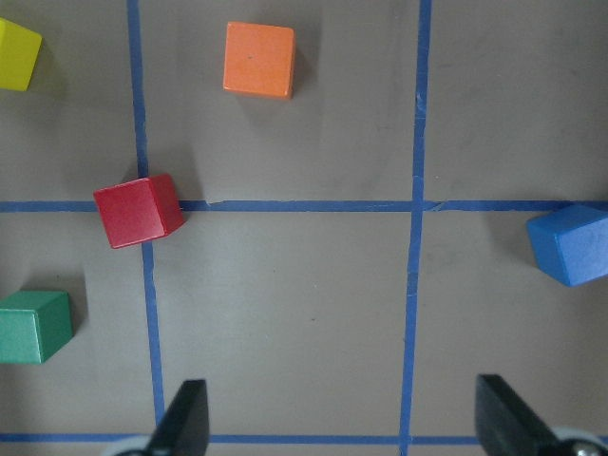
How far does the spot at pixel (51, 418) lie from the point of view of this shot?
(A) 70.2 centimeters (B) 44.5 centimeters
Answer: B
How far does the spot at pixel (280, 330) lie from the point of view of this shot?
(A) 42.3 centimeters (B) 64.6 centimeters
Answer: A
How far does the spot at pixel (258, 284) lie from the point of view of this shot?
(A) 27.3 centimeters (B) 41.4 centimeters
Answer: B
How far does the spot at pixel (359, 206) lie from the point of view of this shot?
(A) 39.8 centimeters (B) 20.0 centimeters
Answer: A
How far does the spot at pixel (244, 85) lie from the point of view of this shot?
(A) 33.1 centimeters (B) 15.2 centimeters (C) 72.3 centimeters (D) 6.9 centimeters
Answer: A
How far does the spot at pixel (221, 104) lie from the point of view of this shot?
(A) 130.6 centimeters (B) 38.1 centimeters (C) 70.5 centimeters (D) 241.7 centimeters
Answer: B
